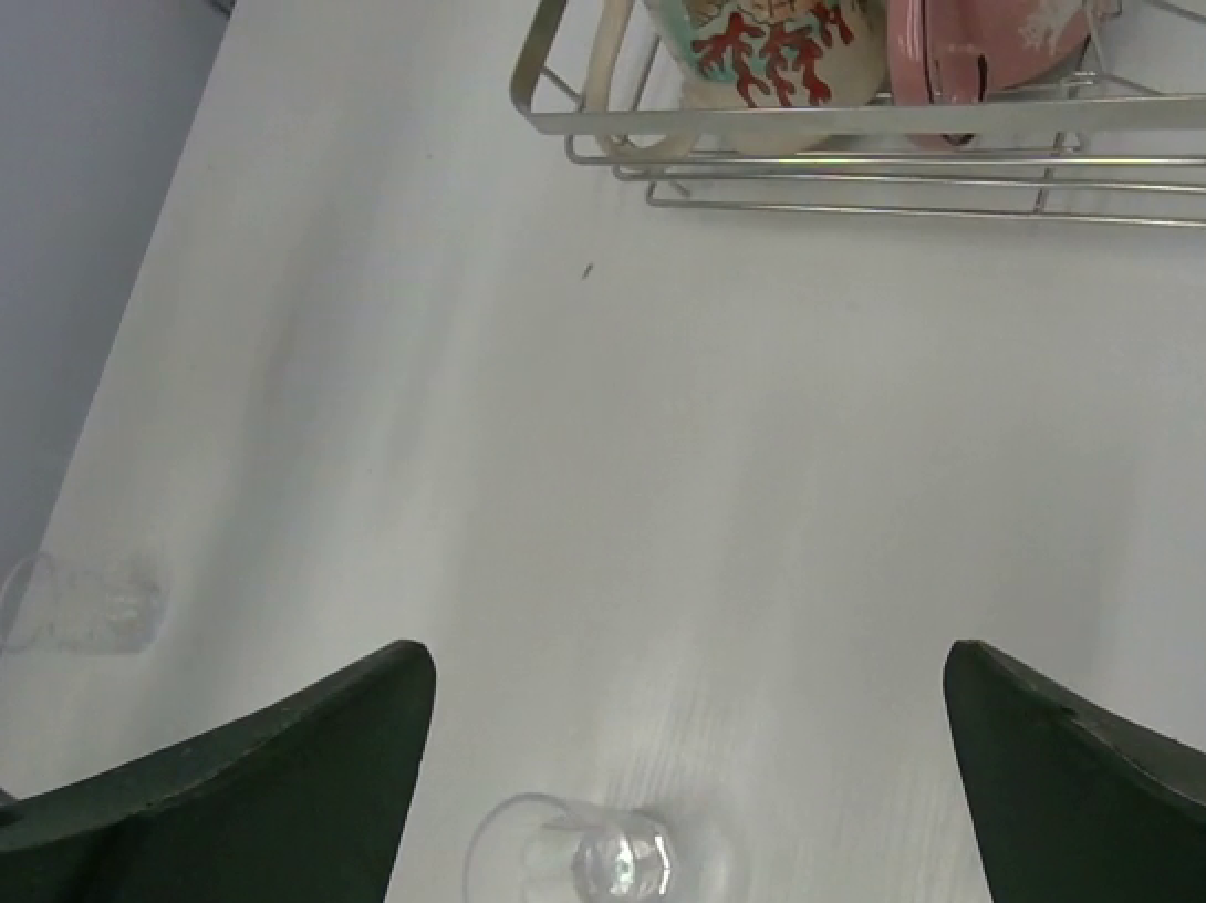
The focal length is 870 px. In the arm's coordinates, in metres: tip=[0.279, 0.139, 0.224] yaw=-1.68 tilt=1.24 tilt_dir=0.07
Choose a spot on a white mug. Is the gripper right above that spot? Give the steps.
White mug: at (744, 54)
Where the gripper would land: (947, 752)
Offset right in the image ≈ -0.035 m
Offset up in the image ≈ 0.266 m
Image right, in the arm's axes = (cos(yaw), sin(yaw)) = (cos(-1.68), sin(-1.68)) = (-0.109, -0.994)
Image up, in the arm's axes = (-sin(yaw), cos(yaw)) = (0.994, -0.109)
Move = offset right × image right + offset up × image up = -0.035 × (-0.109, -0.994) + 0.266 × (0.994, -0.109) = (0.268, 0.006) m
Goal = tip + move = (0.279, 0.139) + (0.268, 0.006) = (0.547, 0.145) m
Distance to move = √(0.268² + 0.006²) = 0.268 m
Lined up (within 0.02 m)? 0.268 ≥ 0.02, so no
